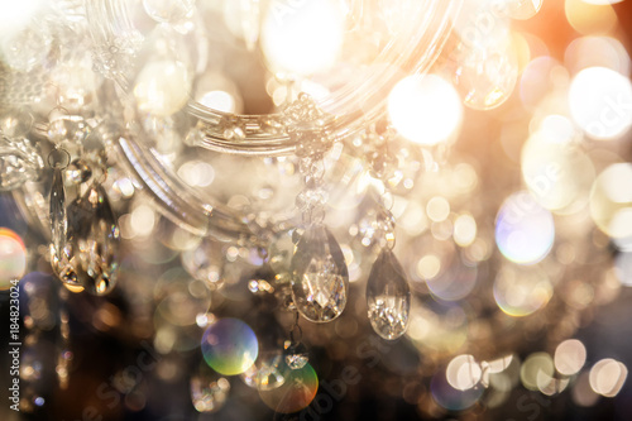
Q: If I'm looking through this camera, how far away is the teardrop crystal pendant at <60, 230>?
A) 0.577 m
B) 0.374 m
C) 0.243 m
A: B) 0.374 m
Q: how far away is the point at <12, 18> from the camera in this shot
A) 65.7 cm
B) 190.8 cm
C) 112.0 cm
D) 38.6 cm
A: D) 38.6 cm
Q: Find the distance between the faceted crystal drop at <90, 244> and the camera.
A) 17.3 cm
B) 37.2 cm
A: B) 37.2 cm
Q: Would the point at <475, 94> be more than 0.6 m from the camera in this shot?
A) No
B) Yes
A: A) No
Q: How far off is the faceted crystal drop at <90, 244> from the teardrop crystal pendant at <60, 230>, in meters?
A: 0.016 m
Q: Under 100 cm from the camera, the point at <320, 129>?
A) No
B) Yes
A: B) Yes
